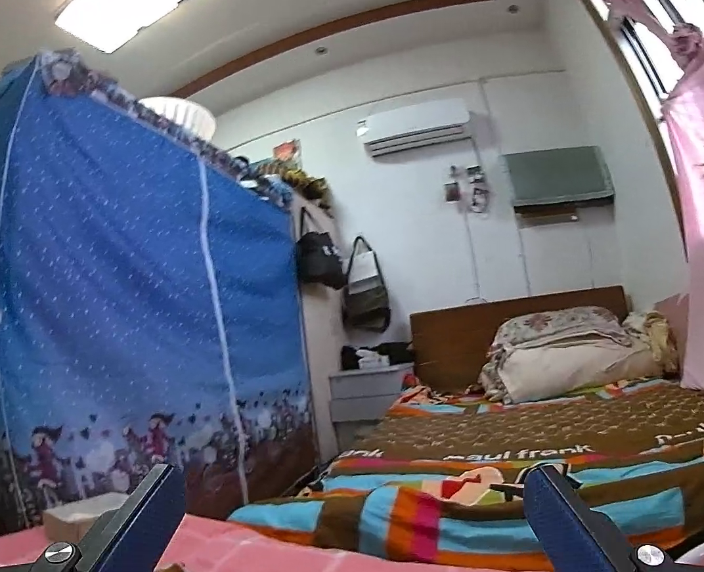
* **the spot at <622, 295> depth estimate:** 2.1 m.
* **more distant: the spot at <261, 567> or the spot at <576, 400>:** The spot at <576, 400>.
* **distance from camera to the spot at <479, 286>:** 2.5 m.
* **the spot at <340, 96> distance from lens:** 3.1 m.
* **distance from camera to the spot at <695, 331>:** 1.2 m.
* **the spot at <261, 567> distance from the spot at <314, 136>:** 3.2 m.
